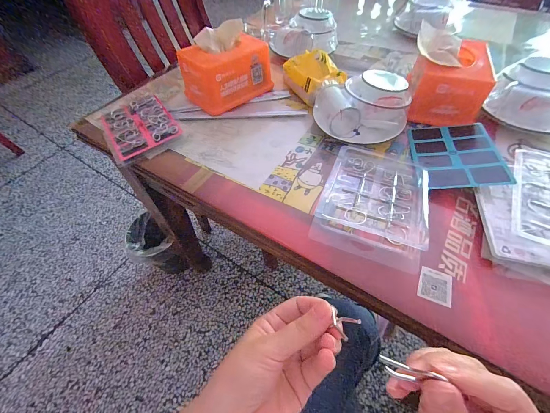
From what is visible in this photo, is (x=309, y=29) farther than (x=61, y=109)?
No

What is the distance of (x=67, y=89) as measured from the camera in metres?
2.017

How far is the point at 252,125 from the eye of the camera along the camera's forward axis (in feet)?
1.574

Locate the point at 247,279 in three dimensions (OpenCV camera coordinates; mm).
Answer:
(-115, 305, 1052)

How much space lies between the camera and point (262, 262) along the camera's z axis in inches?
42.83

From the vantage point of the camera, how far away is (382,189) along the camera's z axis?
0.365m

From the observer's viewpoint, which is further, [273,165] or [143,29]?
[143,29]

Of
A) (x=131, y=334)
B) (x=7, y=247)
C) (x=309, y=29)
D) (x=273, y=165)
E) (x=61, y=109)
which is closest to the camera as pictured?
(x=273, y=165)

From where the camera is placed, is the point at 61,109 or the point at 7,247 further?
the point at 61,109

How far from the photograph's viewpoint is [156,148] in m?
0.441

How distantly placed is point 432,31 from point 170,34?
62.3 cm

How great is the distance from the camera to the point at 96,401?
826 millimetres

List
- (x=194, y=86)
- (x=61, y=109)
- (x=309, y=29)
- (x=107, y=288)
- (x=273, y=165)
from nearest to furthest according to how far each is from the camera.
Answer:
(x=273, y=165)
(x=194, y=86)
(x=309, y=29)
(x=107, y=288)
(x=61, y=109)

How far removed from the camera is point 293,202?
37.1cm

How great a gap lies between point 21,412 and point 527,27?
184.4 cm

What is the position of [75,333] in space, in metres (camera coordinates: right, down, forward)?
(-0.738, 0.469, 0.937)

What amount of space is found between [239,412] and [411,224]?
0.285m

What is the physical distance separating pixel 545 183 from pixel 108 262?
1364mm

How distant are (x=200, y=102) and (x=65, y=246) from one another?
3.645ft

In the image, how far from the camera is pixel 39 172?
1471 mm

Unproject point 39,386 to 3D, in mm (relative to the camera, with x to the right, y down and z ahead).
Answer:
(-781, 597, 839)

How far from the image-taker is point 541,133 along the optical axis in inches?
16.73

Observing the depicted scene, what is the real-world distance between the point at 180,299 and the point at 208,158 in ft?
2.607
